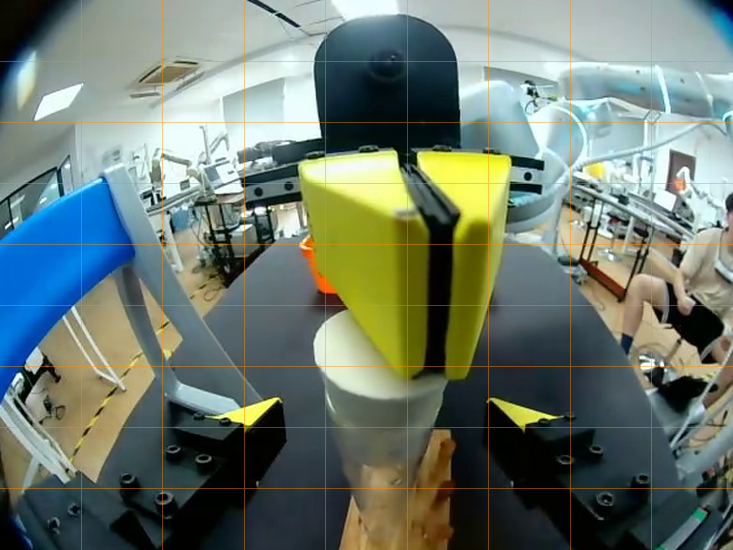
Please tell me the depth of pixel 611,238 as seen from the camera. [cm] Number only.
262.5
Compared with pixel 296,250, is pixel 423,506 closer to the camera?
yes
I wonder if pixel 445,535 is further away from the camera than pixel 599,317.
no
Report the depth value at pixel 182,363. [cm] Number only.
32.4
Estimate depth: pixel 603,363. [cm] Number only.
26.5
